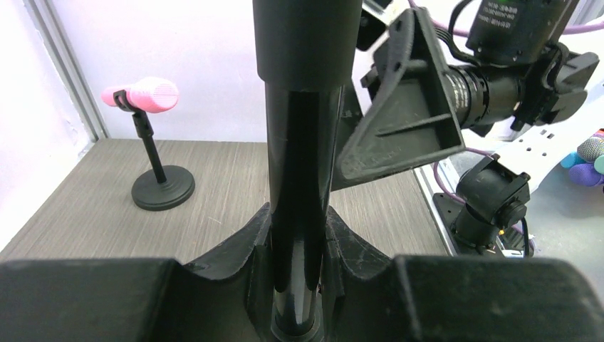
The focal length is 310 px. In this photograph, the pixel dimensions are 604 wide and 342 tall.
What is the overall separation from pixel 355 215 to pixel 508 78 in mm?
345

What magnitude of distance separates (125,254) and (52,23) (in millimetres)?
456

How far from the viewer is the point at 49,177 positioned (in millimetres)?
584

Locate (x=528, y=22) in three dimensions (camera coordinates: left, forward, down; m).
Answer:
(-0.164, 0.220, -0.109)

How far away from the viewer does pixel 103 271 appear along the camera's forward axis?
3.3cm

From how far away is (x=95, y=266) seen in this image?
34mm

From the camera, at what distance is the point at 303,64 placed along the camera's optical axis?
71mm

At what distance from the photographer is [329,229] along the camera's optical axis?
10.7cm

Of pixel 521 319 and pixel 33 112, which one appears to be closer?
pixel 521 319

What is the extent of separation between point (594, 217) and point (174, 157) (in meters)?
0.833

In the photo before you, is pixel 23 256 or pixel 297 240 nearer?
pixel 297 240

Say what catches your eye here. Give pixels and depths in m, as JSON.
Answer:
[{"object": "pink microphone", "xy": [142, 95], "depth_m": 0.384}, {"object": "round-based mount", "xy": [162, 191], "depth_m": 0.559}]

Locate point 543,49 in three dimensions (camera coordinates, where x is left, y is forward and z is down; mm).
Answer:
(-202, 253, -103)

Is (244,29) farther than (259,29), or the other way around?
(244,29)

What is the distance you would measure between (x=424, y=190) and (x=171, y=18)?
0.588 meters

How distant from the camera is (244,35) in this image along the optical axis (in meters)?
0.594

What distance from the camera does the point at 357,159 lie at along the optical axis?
0.585 feet

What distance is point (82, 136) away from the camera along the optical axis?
68.6 centimetres
